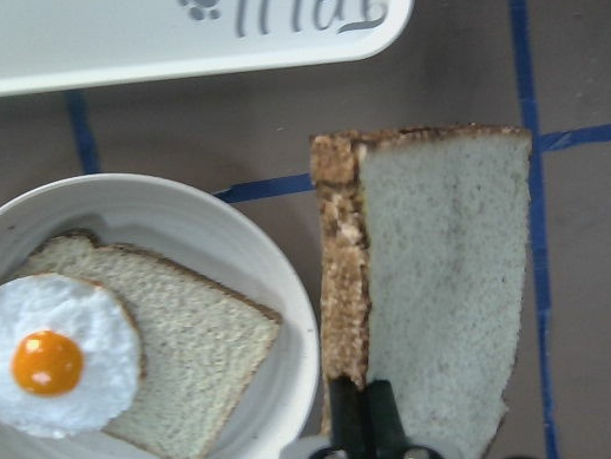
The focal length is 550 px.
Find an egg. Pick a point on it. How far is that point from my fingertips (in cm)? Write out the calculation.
Where the fingertips would meet: pixel (359, 417), depth ≈ 16.0 cm
Egg: pixel (47, 348), depth ≈ 27.6 cm
Ahead = object depth - fingertip depth = 27.6 - 16.0 = 11.6 cm
Right of the fingertips ≈ -15.0 cm
Down from the fingertips ≈ 0.9 cm
Straight-line distance = √(ahead² + right² + down²) = √(11.6² + (-15.0)² + 0.9²) = 19.0 cm
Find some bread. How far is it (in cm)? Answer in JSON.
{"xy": [207, 339], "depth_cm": 29.6}
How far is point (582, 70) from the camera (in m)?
0.310
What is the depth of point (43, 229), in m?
0.281
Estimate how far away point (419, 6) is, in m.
0.294
